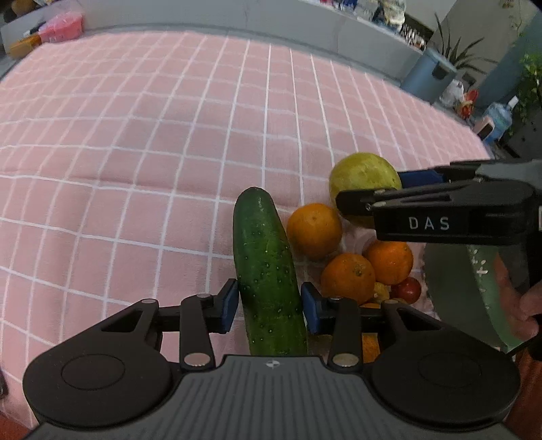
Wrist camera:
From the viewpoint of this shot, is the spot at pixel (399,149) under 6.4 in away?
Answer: nope
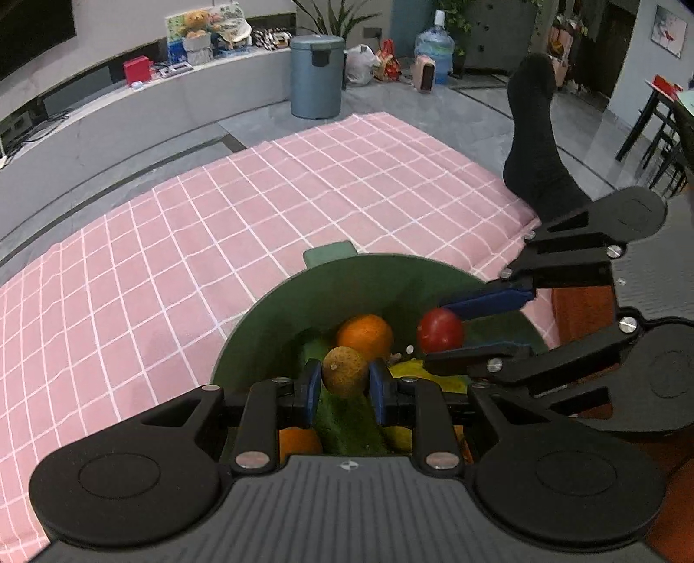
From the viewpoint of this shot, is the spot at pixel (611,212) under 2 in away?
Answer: nope
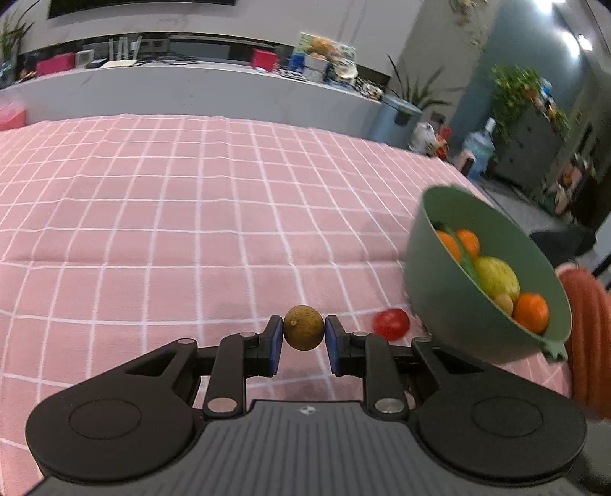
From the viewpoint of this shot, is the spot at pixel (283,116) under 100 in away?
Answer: yep
